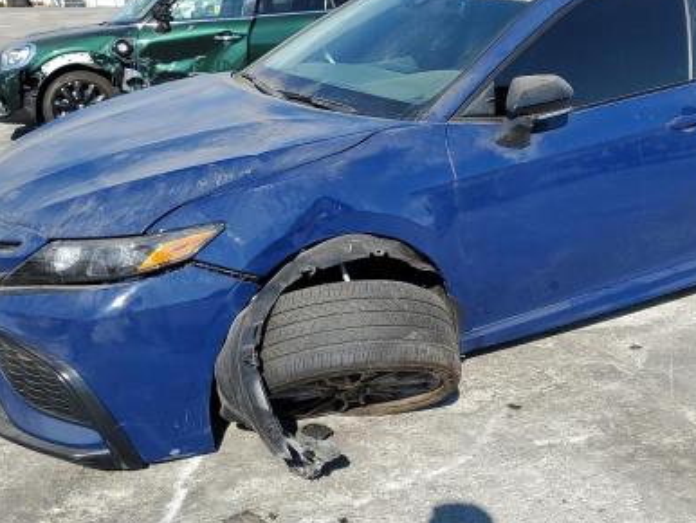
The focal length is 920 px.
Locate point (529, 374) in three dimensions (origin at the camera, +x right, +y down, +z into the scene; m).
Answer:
(0.72, 0.45, 3.66)

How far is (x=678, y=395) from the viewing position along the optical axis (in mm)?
3416

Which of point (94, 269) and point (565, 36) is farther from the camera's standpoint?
point (565, 36)

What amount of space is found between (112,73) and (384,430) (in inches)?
262

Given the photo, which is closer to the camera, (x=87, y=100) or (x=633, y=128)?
(x=633, y=128)

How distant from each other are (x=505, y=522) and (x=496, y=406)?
72 centimetres

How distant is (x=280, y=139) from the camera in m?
3.12

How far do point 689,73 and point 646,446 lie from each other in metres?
1.54

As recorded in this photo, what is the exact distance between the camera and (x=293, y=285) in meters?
3.08

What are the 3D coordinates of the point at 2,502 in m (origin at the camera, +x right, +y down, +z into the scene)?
(-1.08, 0.75, 3.06)

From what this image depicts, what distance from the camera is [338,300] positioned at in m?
2.92

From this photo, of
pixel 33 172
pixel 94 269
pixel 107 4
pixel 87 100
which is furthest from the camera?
pixel 107 4

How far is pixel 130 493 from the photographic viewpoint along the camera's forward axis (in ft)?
10.0

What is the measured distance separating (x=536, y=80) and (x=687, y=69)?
931 mm

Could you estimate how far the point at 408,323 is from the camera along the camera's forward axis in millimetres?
2940

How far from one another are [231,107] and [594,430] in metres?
1.85

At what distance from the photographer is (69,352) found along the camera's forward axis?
9.10 feet

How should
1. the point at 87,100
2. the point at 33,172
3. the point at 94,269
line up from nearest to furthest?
1. the point at 94,269
2. the point at 33,172
3. the point at 87,100

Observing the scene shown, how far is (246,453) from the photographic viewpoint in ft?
10.6

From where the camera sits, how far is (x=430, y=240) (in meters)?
3.08

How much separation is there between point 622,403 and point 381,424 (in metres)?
0.90

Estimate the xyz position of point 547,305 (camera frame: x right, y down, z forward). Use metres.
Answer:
(0.75, 0.17, 3.44)
